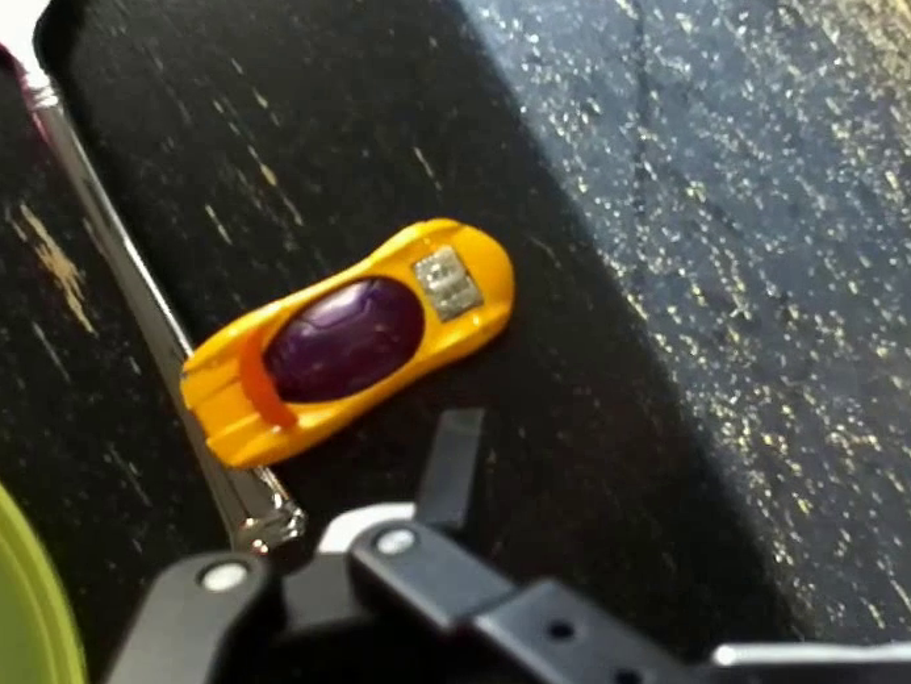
the orange-yellow toy car width estimate (centimetres): 3
the orange-yellow toy car length (centimetres): 7
